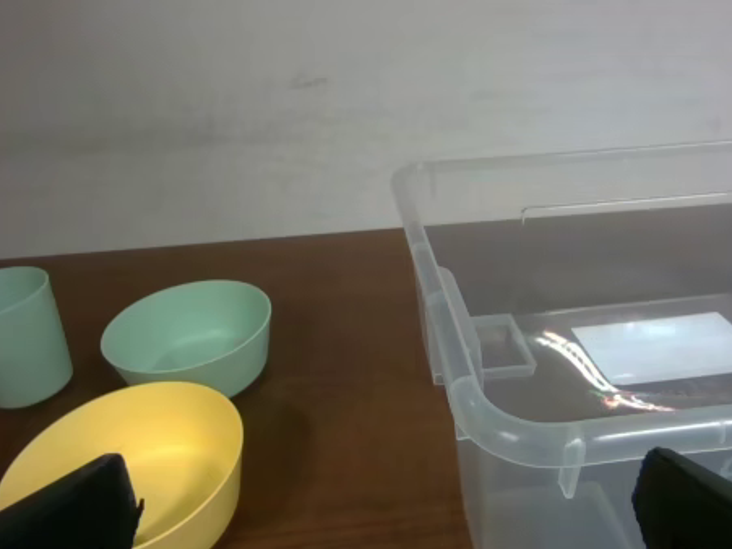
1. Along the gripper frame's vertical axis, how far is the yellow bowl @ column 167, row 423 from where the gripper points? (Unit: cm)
You'd move 13.7 cm down.
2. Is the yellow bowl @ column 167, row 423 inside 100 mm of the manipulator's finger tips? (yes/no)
no
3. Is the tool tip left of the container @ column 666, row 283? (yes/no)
yes
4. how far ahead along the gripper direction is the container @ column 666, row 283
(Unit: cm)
That'd be 32.5 cm.
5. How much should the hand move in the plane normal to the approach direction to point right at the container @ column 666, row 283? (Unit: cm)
It's 22.8 cm right and 11.2 cm down in the gripper's frame.
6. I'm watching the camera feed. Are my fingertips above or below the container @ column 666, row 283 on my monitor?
In the shot, the fingertips are below the container @ column 666, row 283.
